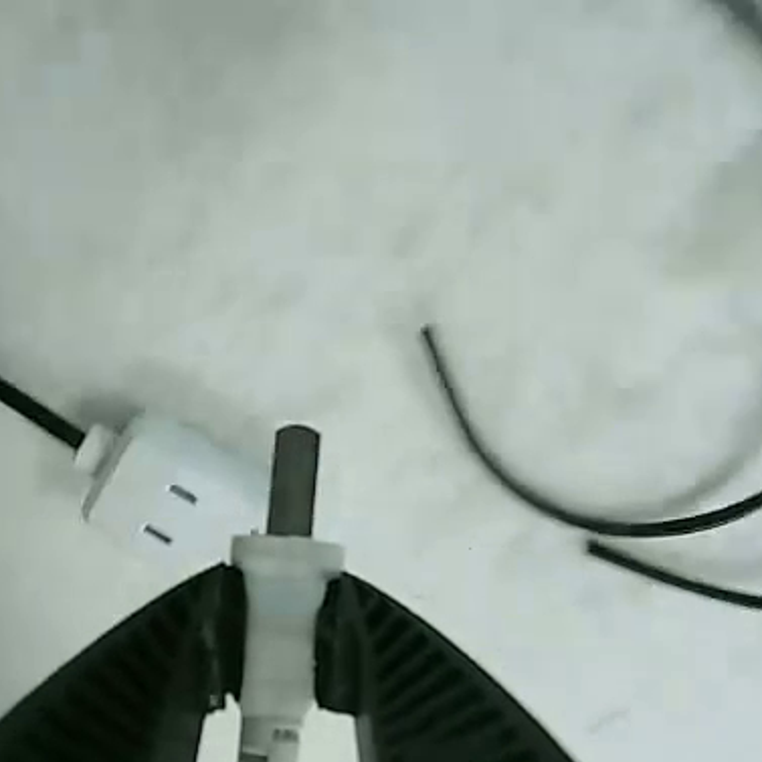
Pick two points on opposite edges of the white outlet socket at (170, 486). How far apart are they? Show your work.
Actual span ~ 3.5 cm
Endpoints: (154, 559), (184, 426)
Span in pixels = sqrt((184 - 154)**2 + (559 - 426)**2) = 136 px
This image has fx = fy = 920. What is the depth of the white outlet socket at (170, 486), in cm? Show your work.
Depth = focal length * actual span / span in pixels = 920 * 3.5 / 136 = 23.7 cm
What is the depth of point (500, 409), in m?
0.240
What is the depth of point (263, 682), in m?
0.133
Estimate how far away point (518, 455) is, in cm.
24.4
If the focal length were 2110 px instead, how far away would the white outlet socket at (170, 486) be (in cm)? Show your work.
Depth = focal length * actual span / span in pixels = 2110 * 3.5 / 136 = 54.3 cm
